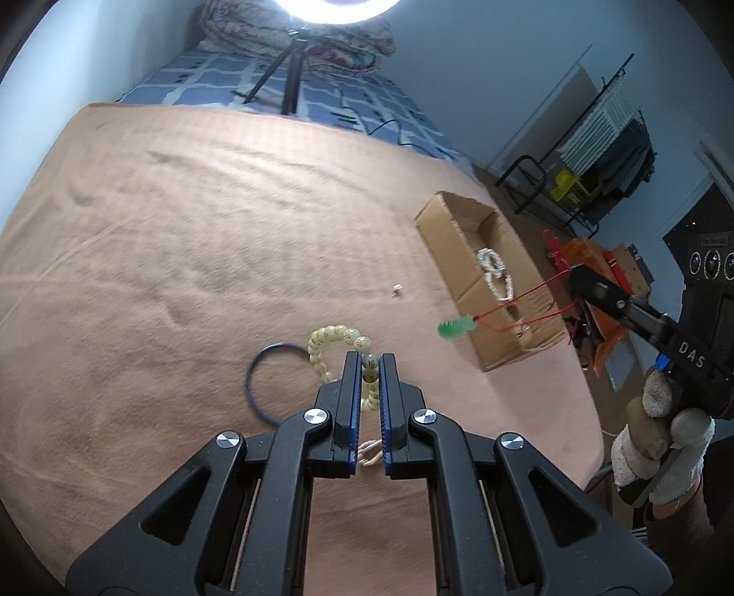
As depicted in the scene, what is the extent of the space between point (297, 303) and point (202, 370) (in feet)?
0.36

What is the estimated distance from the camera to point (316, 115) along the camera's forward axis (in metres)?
0.55

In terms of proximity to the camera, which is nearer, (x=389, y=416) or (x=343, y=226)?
(x=389, y=416)

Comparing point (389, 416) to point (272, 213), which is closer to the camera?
point (389, 416)

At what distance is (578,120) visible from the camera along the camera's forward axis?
127.5 centimetres

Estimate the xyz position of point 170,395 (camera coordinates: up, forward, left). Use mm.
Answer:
(-79, 165, 148)

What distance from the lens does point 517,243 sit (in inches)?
17.40

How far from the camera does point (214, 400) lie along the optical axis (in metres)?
0.18

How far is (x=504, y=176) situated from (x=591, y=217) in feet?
3.54

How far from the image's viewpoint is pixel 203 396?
179mm

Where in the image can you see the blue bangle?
(271,385)

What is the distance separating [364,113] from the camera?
69.7 cm

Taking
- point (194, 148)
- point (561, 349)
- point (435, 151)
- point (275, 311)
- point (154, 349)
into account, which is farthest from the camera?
point (435, 151)

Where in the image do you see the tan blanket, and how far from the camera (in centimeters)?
(183, 256), 22.9 centimeters

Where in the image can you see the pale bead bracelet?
[337,350]

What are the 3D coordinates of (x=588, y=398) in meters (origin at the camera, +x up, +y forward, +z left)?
(-0.226, 0.428, -0.463)

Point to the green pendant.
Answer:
[453,328]

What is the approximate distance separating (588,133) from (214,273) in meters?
2.32

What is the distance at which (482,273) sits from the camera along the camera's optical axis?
0.32 m

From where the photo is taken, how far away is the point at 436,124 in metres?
1.67

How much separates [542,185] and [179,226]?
6.767ft
